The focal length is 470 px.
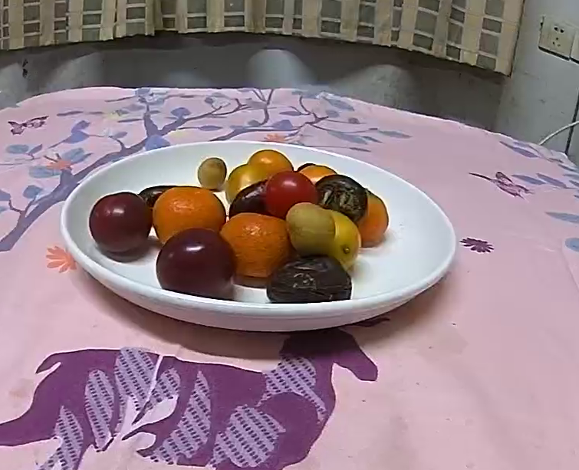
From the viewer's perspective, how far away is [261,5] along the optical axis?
101.3 cm

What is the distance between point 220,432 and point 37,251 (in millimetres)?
198

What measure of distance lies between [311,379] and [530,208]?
0.339 meters

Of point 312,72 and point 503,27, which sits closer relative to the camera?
point 503,27

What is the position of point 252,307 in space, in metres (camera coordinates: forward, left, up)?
(0.199, 0.016, -0.031)

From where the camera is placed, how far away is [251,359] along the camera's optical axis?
0.217 meters

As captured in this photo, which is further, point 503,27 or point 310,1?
point 310,1

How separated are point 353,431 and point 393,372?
0.143 feet

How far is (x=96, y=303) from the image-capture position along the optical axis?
9.59 inches

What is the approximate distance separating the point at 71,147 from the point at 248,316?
1.278ft

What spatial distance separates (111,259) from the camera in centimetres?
27.3

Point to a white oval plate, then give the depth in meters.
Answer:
(422, 250), 0.305 meters

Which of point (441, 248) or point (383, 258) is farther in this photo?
point (383, 258)

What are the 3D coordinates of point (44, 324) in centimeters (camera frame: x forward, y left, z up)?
(22.7, 13.2, -4.3)

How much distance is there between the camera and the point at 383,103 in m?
1.120

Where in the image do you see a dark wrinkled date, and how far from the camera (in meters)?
[308, 281], 0.228 meters

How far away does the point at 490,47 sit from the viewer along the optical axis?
2.968 ft

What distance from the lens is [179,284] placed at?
0.225 metres

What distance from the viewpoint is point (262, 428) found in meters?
0.180
